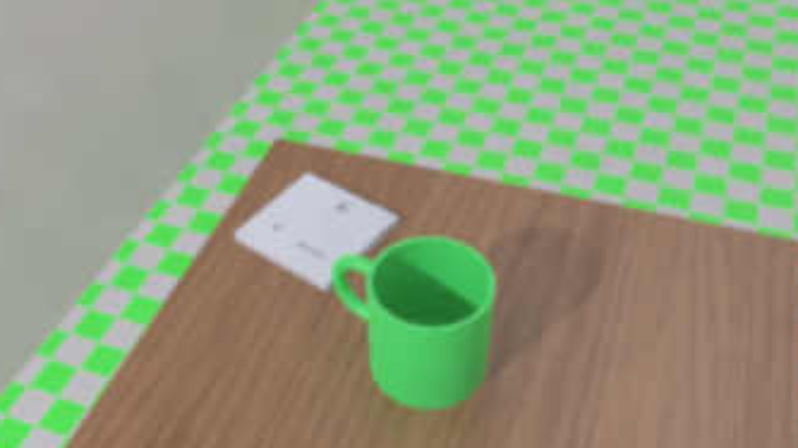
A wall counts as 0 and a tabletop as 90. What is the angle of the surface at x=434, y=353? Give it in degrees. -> 0
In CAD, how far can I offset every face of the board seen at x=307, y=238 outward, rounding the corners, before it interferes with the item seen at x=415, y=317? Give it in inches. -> 1.3
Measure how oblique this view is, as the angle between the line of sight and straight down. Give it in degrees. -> 46
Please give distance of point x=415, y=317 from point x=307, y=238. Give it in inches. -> 4.4
